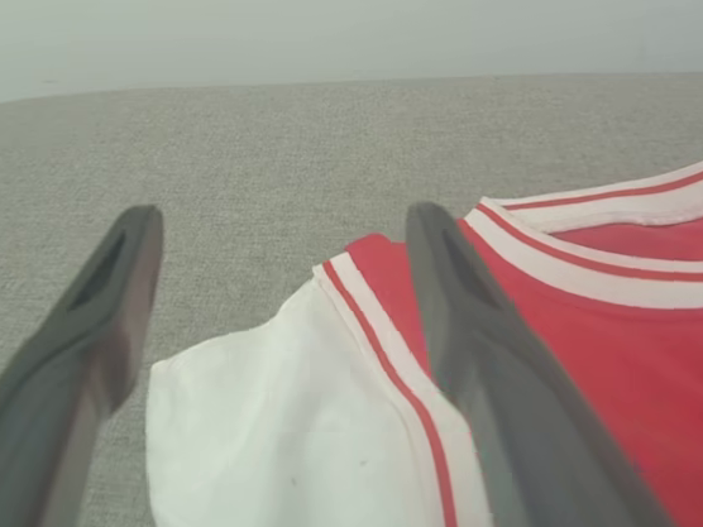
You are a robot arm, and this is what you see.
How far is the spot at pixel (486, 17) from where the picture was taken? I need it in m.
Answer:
about 0.608 metres
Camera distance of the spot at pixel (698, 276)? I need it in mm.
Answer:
about 246 millimetres
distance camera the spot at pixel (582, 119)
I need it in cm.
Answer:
about 37.7 centimetres
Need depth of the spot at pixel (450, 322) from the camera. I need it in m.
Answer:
about 0.084 metres
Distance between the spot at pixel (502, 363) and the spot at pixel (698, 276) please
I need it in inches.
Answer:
about 8.0 inches
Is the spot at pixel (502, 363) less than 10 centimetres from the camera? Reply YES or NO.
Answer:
YES
